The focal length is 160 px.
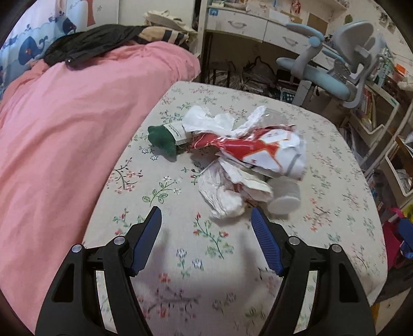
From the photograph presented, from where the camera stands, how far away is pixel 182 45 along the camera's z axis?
61.9cm

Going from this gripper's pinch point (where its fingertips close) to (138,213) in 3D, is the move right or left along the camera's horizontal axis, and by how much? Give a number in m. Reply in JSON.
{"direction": "left", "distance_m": 0.068}

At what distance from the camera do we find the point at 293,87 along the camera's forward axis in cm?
124.7

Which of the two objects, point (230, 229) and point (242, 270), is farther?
point (230, 229)

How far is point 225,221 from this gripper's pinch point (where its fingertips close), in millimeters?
38

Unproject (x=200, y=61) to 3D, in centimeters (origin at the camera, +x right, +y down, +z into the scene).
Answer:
(-3.3, -76.7, 96.4)

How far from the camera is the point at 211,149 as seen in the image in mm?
222

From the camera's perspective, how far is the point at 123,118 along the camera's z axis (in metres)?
0.226

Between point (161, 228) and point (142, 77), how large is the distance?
1.054ft

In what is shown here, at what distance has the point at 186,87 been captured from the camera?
348 millimetres

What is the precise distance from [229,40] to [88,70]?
1415 millimetres

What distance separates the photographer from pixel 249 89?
1.285 metres

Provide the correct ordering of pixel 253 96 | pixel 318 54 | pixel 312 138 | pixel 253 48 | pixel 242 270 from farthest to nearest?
1. pixel 253 48
2. pixel 318 54
3. pixel 253 96
4. pixel 312 138
5. pixel 242 270

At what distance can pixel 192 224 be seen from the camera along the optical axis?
14.9cm

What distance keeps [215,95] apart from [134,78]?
18.9 cm

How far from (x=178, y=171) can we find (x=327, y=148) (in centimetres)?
32.5

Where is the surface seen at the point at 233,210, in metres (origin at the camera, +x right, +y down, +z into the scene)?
(0.024, 0.037, 0.134)

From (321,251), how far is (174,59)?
1.868 ft

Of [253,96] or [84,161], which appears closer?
[84,161]

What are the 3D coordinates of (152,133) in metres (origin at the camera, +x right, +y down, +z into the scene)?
(-0.069, -0.044, 0.193)

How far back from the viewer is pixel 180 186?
0.578 ft

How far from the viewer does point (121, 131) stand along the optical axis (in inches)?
8.39

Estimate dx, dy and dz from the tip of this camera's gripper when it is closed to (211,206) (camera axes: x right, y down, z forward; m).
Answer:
(0.006, 0.006, 0.035)

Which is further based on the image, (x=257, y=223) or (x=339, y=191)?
(x=339, y=191)

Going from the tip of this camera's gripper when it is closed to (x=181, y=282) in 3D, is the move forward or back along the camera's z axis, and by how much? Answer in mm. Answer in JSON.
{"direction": "back", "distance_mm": 21}

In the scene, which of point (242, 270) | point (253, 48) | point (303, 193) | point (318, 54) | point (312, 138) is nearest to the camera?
point (242, 270)

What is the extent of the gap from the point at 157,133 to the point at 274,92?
4.872 feet
